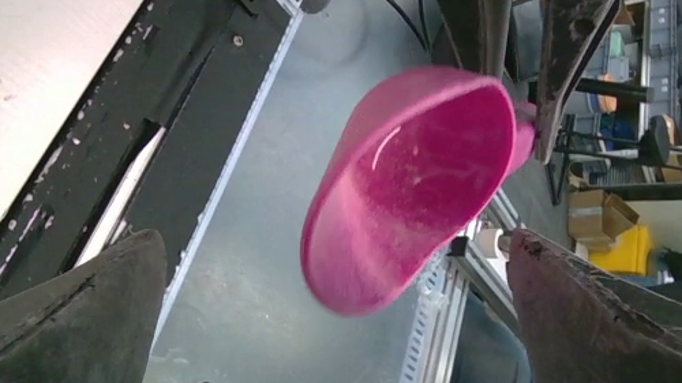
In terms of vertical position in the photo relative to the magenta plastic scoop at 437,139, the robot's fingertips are further down.
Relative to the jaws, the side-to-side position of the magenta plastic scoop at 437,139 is 33 mm right.
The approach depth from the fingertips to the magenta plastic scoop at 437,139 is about 48 mm.
